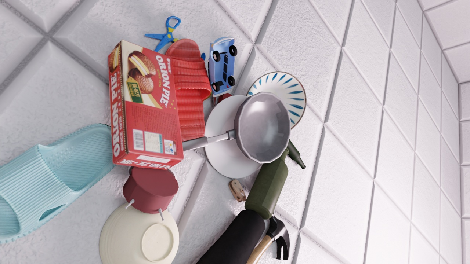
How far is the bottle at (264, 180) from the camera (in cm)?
86.3
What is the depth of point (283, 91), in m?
0.888
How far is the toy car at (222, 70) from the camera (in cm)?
76.3
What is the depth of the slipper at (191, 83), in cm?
74.9
